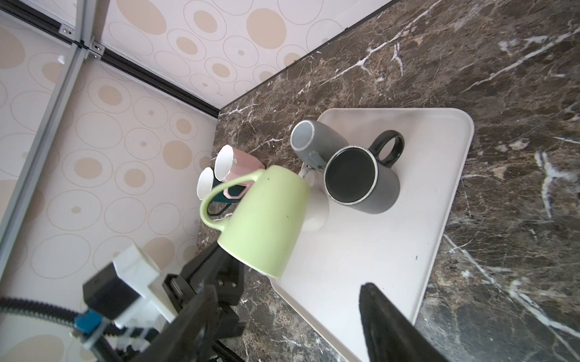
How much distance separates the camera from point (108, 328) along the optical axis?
0.171 meters

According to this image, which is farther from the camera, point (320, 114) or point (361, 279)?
point (320, 114)

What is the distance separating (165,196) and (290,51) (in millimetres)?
617

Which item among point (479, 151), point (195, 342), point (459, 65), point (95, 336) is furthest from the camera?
point (459, 65)

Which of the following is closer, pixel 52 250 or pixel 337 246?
pixel 337 246

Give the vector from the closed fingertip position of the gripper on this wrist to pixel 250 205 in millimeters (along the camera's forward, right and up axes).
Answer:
(124, -42, 24)

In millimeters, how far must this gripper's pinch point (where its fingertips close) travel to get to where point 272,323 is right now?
410

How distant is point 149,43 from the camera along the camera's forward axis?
23.39 inches

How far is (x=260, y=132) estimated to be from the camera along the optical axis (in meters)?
0.610

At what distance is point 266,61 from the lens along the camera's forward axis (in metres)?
0.623

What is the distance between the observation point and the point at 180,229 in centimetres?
75.0

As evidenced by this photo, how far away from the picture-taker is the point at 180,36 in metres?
0.565

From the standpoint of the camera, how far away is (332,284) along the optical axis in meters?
0.359

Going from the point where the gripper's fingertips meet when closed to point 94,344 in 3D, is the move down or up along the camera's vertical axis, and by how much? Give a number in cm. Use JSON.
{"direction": "down", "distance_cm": 7.4}

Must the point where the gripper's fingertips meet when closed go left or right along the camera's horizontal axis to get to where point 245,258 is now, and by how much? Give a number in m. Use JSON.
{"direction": "left", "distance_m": 0.042}

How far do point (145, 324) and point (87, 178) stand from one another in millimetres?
607

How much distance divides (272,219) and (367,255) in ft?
0.667

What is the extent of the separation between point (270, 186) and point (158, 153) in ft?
2.211

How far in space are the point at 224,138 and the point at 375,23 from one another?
566mm

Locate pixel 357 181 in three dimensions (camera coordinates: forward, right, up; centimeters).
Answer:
(26.8, 8.8, -0.2)

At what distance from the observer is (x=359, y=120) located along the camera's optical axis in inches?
15.36

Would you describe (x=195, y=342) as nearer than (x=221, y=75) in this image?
Yes

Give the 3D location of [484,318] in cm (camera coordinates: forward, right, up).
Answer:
(23.3, 22.4, -15.1)

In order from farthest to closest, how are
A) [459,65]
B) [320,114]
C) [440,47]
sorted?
1. [320,114]
2. [440,47]
3. [459,65]

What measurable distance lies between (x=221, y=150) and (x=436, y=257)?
1.541 ft

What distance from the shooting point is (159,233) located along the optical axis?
0.699m

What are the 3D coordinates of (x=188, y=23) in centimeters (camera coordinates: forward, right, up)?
(53.0, -26.9, 38.2)
